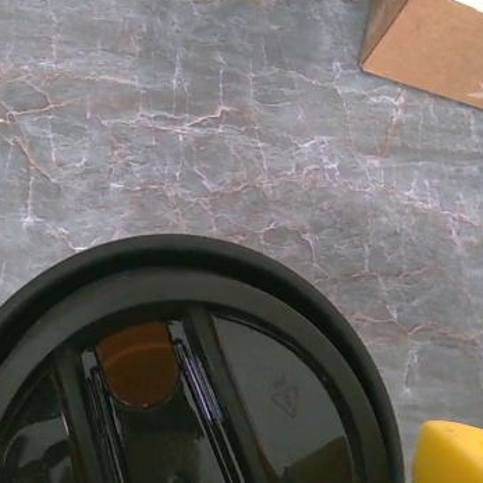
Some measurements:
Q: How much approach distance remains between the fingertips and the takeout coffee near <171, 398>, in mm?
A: Something like 16 mm.
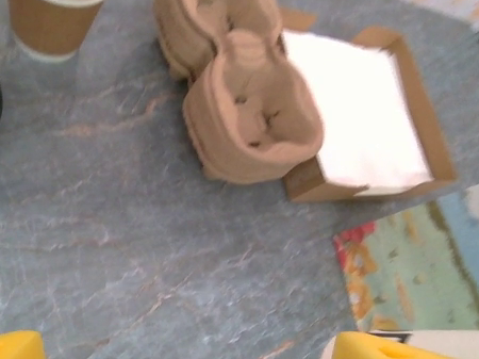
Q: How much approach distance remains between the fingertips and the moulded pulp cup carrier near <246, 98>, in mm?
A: Something like 324 mm.
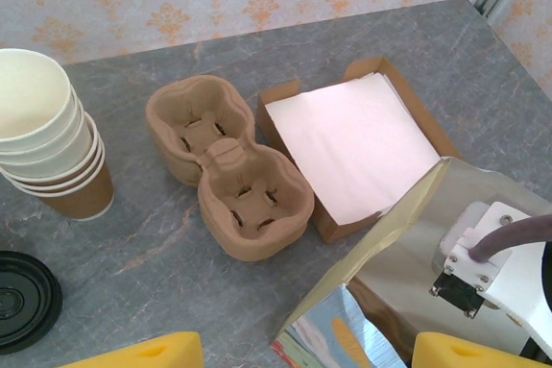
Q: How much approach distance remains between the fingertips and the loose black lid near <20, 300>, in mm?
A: Something like 208 mm.
